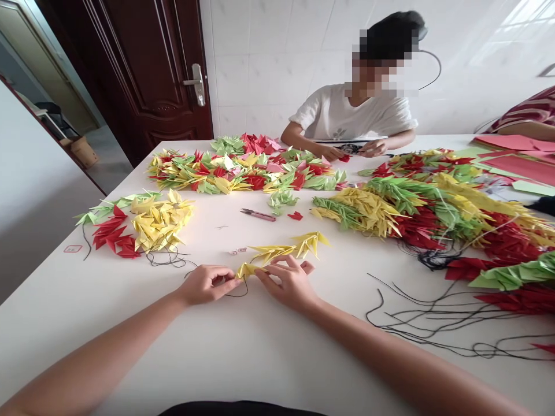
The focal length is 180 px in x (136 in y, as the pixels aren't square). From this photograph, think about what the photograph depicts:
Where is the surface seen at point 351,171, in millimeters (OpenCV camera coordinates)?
(276, -196, 840)

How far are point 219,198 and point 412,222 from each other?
490 millimetres

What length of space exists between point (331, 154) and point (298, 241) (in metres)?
0.568

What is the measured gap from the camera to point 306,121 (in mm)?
969

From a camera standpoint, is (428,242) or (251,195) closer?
(428,242)

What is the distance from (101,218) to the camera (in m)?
0.423

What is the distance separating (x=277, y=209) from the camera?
54.0cm

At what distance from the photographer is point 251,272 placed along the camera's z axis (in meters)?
0.360

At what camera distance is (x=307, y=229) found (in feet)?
1.685

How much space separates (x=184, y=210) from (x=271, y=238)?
26.2 centimetres

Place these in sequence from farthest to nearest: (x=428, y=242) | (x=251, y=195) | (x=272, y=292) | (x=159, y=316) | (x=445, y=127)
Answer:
(x=445, y=127) → (x=251, y=195) → (x=428, y=242) → (x=272, y=292) → (x=159, y=316)

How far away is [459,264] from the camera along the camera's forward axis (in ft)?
1.634

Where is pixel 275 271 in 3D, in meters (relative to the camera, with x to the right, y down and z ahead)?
(-0.006, 0.148, 0.330)

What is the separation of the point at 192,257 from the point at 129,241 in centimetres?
16.4

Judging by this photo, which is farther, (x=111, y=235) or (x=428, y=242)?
(x=428, y=242)

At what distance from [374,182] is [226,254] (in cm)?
45.1

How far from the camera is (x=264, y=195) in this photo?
1.975 ft

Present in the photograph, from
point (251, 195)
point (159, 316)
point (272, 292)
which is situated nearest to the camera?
point (159, 316)

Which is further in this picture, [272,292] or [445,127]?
[445,127]

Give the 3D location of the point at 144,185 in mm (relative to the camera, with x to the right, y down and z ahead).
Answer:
(-484, -114, 574)

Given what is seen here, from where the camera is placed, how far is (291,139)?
0.947 metres

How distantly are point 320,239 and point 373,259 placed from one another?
12.1 centimetres

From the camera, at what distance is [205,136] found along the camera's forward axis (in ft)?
5.551
